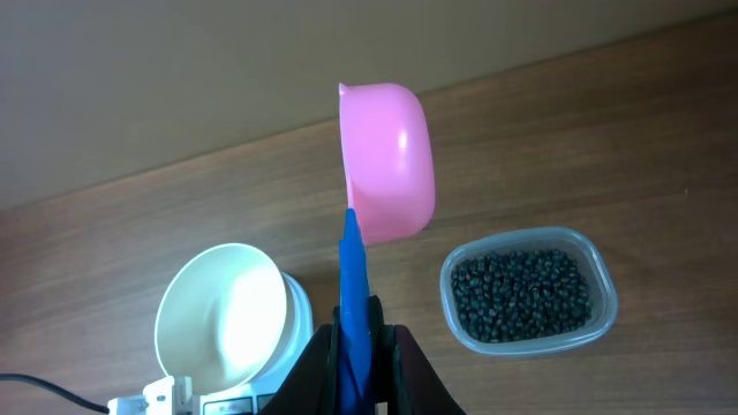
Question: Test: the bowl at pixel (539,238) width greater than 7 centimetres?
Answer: Yes

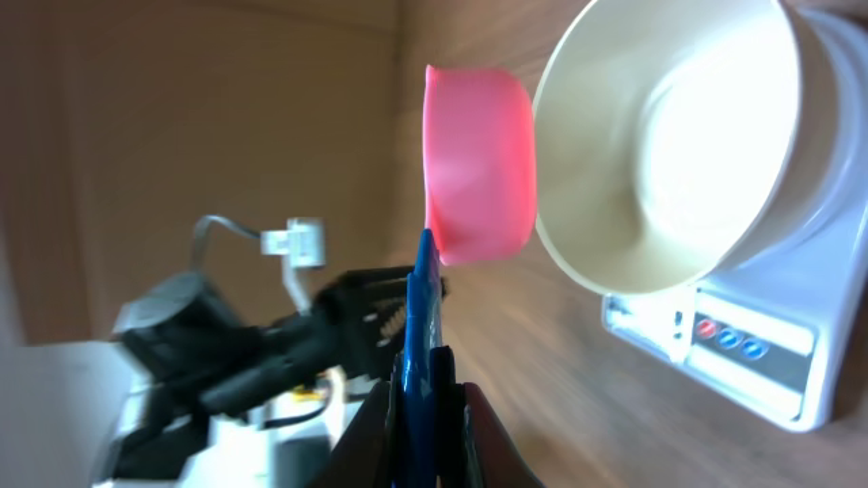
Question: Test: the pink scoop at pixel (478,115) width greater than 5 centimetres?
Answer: No

